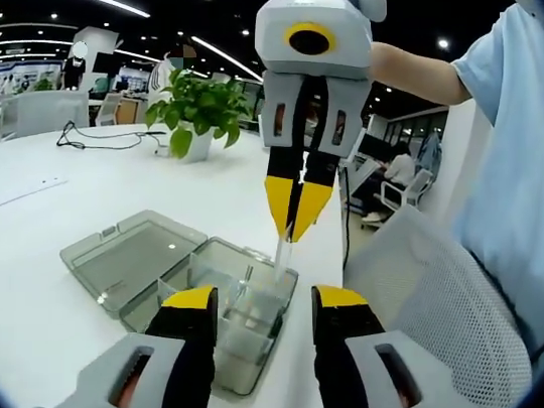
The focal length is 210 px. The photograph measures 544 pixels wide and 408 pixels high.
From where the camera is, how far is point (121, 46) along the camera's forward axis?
305.5cm

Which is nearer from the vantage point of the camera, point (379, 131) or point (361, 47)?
point (361, 47)

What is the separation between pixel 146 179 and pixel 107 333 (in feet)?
1.263

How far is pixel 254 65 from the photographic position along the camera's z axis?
450.4 cm

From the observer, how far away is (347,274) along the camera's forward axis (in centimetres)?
35.0

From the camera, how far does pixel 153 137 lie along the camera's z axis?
0.801 metres

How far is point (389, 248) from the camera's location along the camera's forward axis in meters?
0.297

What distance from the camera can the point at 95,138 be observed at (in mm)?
585

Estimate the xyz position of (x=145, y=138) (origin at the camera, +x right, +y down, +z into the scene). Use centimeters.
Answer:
(-53.8, -27.5, 76.0)

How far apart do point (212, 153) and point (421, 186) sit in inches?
97.00

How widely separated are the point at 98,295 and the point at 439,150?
3198 mm

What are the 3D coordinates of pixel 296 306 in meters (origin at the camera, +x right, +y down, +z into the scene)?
(0.032, 0.131, 0.248)

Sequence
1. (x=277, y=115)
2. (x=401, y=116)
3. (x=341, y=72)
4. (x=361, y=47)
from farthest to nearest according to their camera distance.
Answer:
(x=401, y=116)
(x=277, y=115)
(x=341, y=72)
(x=361, y=47)

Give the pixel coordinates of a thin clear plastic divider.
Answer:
(280,254)

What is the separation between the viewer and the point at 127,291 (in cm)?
15.3

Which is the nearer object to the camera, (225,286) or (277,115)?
(277,115)

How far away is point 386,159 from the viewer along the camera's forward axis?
3.013 meters

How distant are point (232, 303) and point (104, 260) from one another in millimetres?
155
